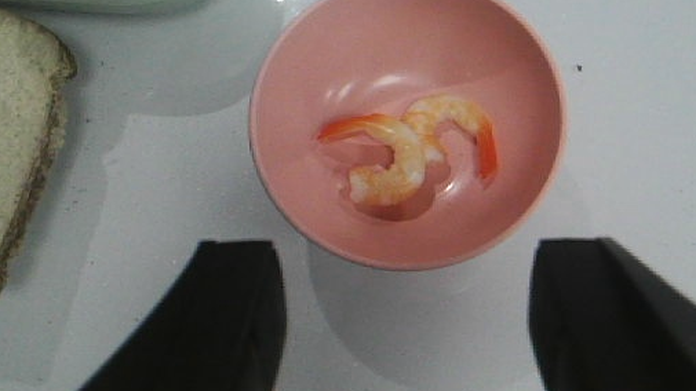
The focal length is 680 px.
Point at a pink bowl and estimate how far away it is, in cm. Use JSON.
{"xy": [393, 40], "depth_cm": 34.1}
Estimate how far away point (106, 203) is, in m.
0.34
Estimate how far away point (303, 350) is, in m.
0.31
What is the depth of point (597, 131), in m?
0.35
